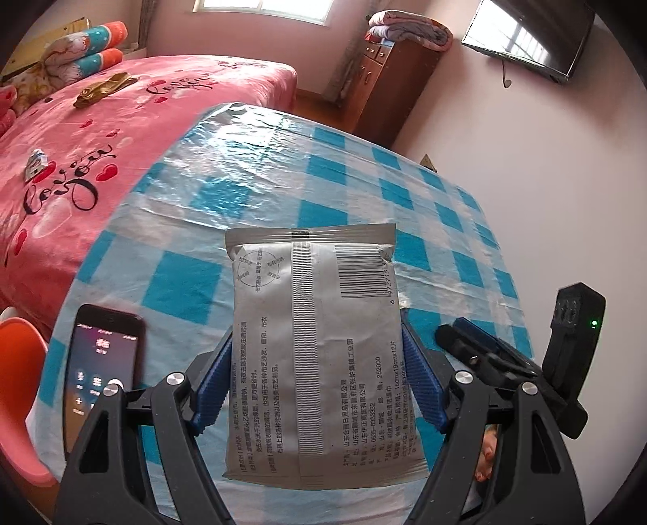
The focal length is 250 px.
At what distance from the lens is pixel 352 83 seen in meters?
1.80

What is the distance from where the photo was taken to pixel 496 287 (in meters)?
0.33

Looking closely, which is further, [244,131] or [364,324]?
[244,131]

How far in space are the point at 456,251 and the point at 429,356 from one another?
11.96 inches

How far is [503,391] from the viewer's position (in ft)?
0.21

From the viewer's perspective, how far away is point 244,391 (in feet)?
0.29

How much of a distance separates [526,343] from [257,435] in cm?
41.6

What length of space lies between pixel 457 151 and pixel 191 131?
3.479ft

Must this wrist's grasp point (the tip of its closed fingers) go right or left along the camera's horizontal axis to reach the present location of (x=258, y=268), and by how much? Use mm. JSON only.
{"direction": "left", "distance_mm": 28}

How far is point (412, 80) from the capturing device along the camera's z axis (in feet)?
3.86

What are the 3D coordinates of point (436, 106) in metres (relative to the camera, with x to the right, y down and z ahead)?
(0.654, -0.884, 1.067)

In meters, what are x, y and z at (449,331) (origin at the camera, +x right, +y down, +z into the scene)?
(0.093, 0.049, 0.157)

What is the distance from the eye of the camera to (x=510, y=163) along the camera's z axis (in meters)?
0.61

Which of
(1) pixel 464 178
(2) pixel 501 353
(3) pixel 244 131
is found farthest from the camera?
(1) pixel 464 178

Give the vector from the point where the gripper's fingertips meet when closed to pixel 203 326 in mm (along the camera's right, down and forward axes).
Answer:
(-86, 11, 34)

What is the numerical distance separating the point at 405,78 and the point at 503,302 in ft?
4.97

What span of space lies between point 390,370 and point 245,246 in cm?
9.0

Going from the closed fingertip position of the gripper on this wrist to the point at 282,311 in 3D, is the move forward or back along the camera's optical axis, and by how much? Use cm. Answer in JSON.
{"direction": "back", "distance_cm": 2.6}

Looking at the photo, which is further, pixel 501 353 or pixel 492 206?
pixel 492 206

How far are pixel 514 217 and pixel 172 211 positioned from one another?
857 millimetres

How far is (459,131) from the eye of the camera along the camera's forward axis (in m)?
0.89

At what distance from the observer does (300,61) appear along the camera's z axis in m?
1.88

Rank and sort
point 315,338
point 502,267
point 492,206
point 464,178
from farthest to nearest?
point 464,178 → point 492,206 → point 502,267 → point 315,338

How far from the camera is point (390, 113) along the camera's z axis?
1.40 meters

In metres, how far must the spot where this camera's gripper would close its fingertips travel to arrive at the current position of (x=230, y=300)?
0.09

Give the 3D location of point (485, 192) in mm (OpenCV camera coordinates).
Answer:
(607, -261, 733)

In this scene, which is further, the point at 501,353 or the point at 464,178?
the point at 464,178
